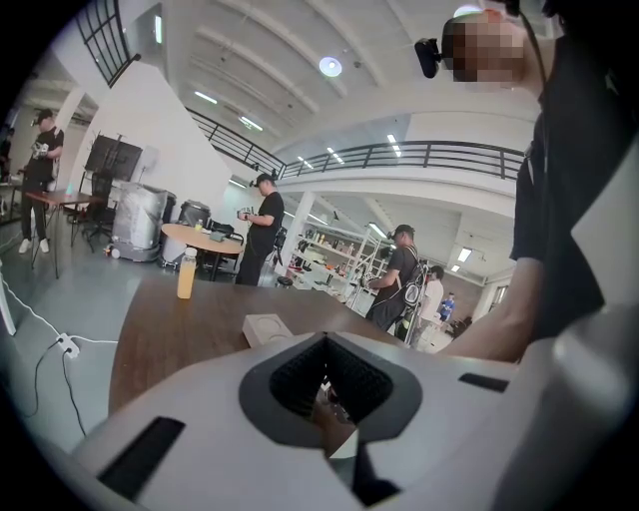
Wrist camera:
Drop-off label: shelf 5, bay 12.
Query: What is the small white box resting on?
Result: The small white box is on the brown table.
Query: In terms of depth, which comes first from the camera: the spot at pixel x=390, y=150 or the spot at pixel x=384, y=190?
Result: the spot at pixel x=384, y=190
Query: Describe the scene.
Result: This is a large, bright indoor workspace with white walls, a high ceiling and a railed upper level. Several people in dark clothes are standing around, some holding equipment. A brown table is in front, with the gripper at the bottom of the view.
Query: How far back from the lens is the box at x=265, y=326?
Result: 0.44m
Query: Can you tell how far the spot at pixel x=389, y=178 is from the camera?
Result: 2.18m
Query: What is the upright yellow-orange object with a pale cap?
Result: A bottle
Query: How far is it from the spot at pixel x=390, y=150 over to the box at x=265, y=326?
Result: 3.69m
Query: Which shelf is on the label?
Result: The label says shelf 5.
